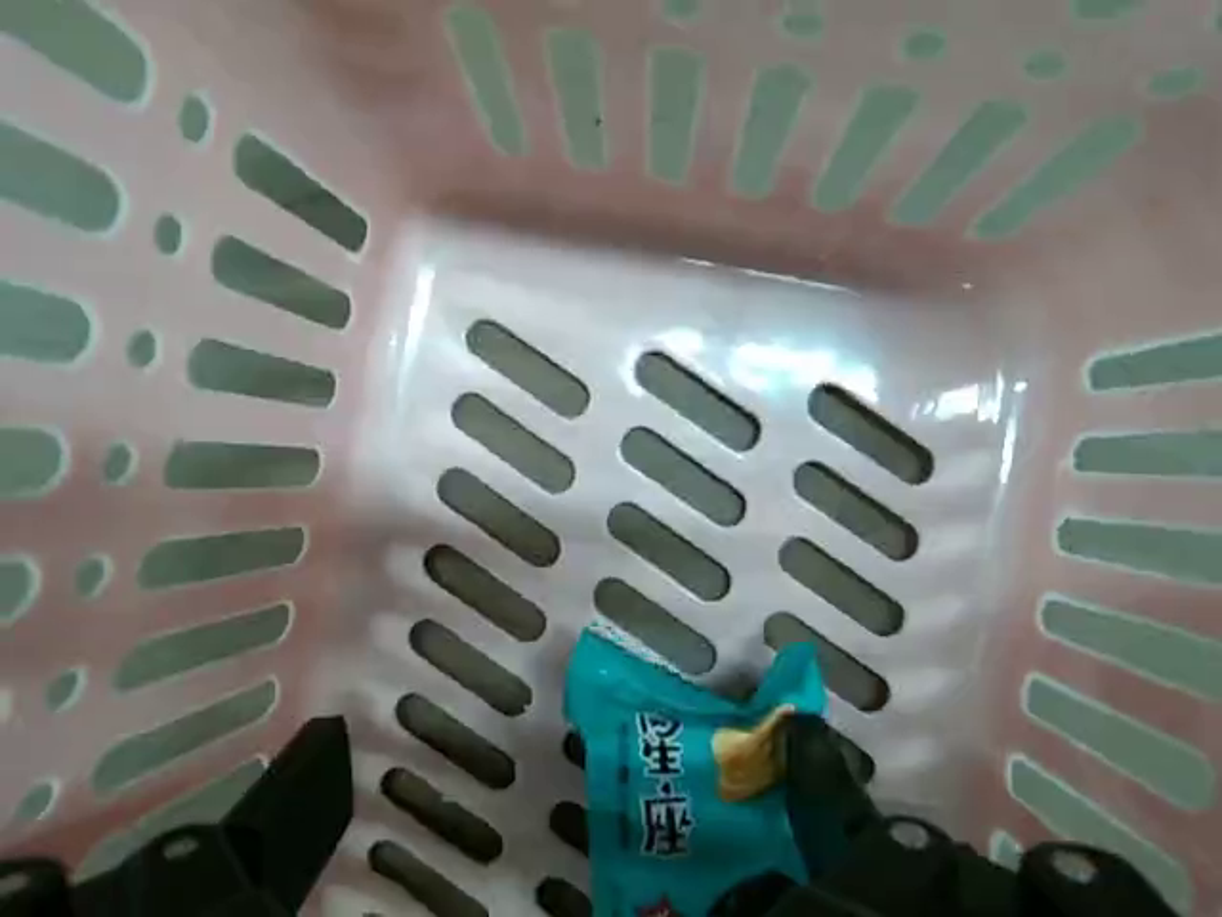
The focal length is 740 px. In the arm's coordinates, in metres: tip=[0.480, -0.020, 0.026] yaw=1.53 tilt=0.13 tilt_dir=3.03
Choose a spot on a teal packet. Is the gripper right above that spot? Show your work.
Teal packet: at (684, 772)
Spot straight below the gripper: (574, 710)
Gap right in the image: about 0.023 m
Gap up in the image: about -0.010 m
Image right, in the arm's axes = (cos(yaw), sin(yaw)) = (cos(1.53), sin(1.53)) = (0.041, 0.999)
Image up, in the arm's axes = (-sin(yaw), cos(yaw)) = (-0.999, 0.041)
Move = gap right * image right + gap up * image up = 0.023 * (0.041, 0.999) + (-0.010) * (-0.999, 0.041) = (0.011, 0.023) m
Target = tip + move = (0.480, -0.020) + (0.011, 0.023) = (0.491, 0.003) m
Distance to move = sqrt(0.011^2 + 0.023^2) = 0.025 m
Lined up (within 0.02 m)? 0.025 >= 0.02, so no
